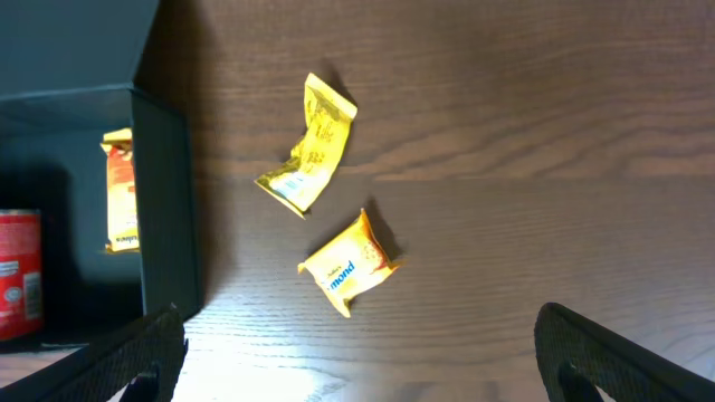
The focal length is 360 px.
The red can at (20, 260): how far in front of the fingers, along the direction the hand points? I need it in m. Approximately 0.168 m.
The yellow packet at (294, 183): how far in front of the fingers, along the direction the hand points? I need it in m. Approximately 0.200 m.
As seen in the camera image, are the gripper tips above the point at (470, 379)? Yes.
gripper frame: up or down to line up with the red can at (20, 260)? Go down.
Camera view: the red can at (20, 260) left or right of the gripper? Left, no doubt.
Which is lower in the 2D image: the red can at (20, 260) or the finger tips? The finger tips are lower in the 2D image.
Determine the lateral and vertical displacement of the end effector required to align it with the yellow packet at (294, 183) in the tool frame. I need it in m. You'd move 0.050 m left and 0.039 m down.
